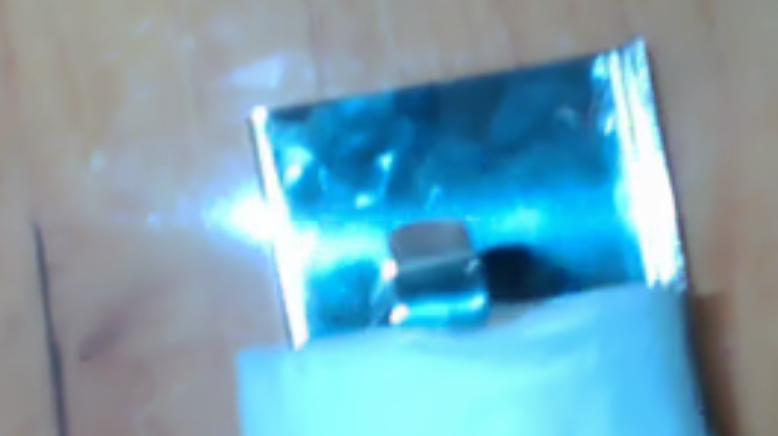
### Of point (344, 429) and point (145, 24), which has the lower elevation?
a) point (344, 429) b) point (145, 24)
b

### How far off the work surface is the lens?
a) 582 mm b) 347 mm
b

